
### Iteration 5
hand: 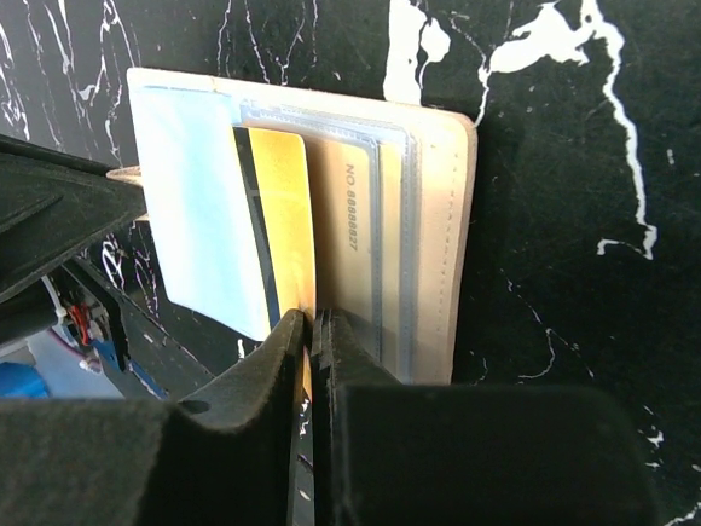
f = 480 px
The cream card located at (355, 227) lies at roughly 0.135 m from the camera.
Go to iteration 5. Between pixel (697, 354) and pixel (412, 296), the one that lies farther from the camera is pixel (412, 296).

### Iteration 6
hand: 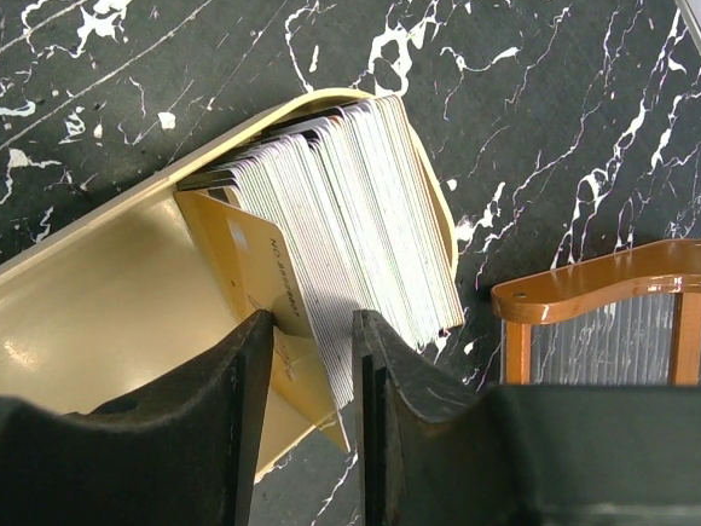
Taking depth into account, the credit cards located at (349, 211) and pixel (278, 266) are 0.028 m apart.
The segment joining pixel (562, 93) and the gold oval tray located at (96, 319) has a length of 0.259 m.
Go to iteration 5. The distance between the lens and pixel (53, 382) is 0.631 m.
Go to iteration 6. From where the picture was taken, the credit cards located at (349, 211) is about 0.141 m away.
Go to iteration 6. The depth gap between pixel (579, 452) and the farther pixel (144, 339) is 0.142 m.
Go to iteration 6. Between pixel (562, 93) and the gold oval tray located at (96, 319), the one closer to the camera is the gold oval tray located at (96, 319).
